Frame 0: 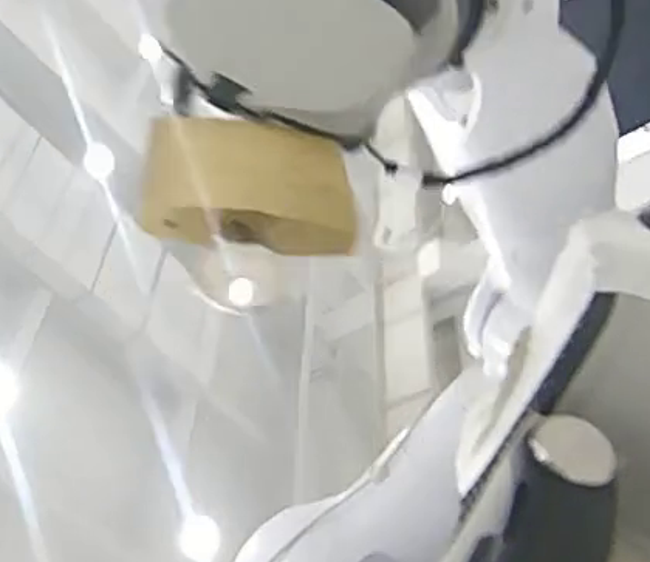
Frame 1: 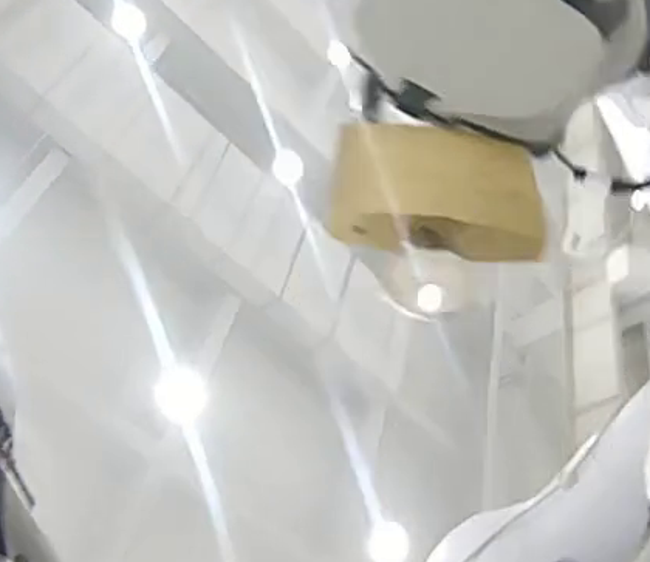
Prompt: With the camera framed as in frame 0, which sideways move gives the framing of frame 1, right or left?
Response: left

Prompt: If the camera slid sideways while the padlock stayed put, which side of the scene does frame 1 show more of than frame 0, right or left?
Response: left

